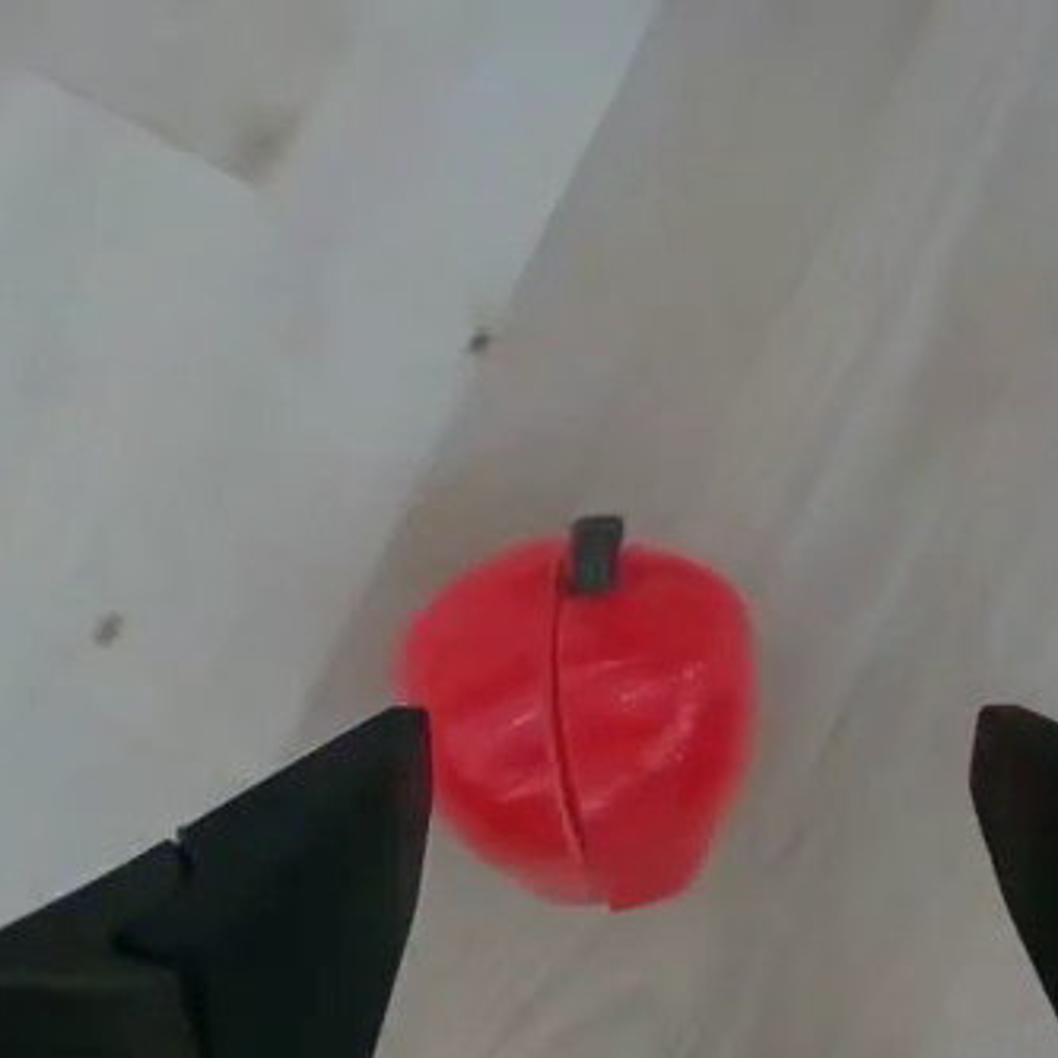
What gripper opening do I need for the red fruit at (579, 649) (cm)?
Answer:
About 5.5 cm
